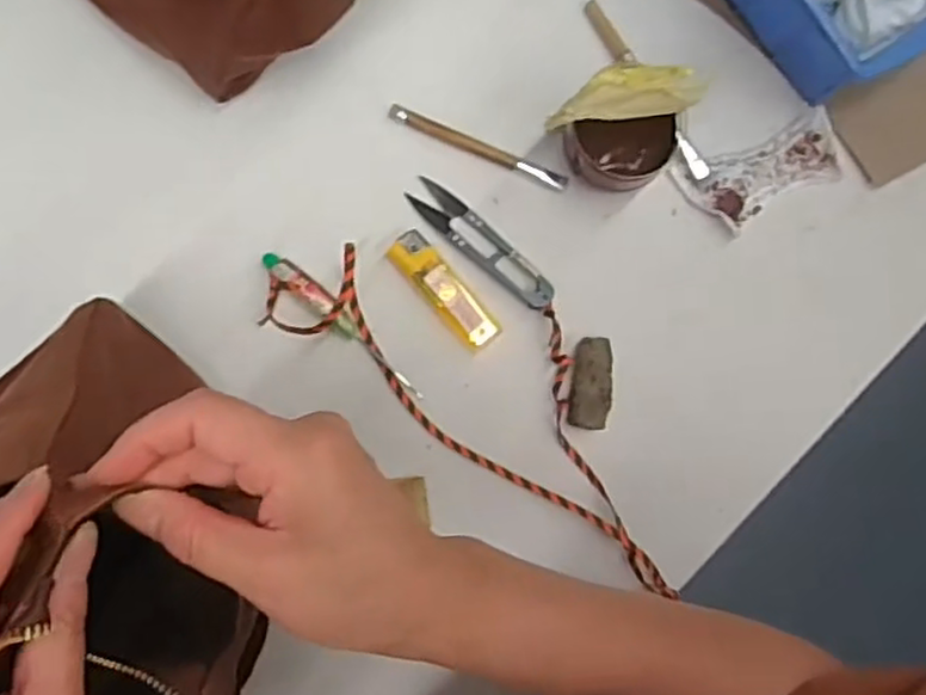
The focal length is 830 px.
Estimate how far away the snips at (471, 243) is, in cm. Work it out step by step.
Opposite edges: (418, 177), (553, 296)
Actual span ≈ 10.4 cm
Apparent span = √((553 − 418)² + (296 − 177)²) = 180 px
Distance from the camera = focal length × actual span ÷ apparent span = 830 × 10.4 ÷ 180 = 48.0 cm
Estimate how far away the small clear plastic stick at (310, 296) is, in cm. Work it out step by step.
Opposite edges: (262, 256), (358, 335)
Actual span ≈ 7.1 cm
Apparent span = √((358 − 262)² + (335 − 256)²) = 124 px
Distance from the camera = focal length × actual span ÷ apparent span = 830 × 7.1 ÷ 124 = 47.5 cm
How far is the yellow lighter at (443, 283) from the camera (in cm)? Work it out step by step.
Opposite edges: (397, 237), (489, 343)
Actual span ≈ 8.0 cm
Apparent span = √((489 − 397)² + (343 − 237)²) = 140 px
Distance from the camera = focal length × actual span ÷ apparent span = 830 × 8.0 ÷ 140 = 47.4 cm
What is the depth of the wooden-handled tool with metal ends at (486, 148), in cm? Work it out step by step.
Opposite edges: (388, 109), (566, 186)
Actual span ≈ 11.3 cm
Apparent span = √((566 − 388)² + (186 − 109)²) = 194 px
Distance from the camera = focal length × actual span ÷ apparent span = 830 × 11.3 ÷ 194 = 48.3 cm
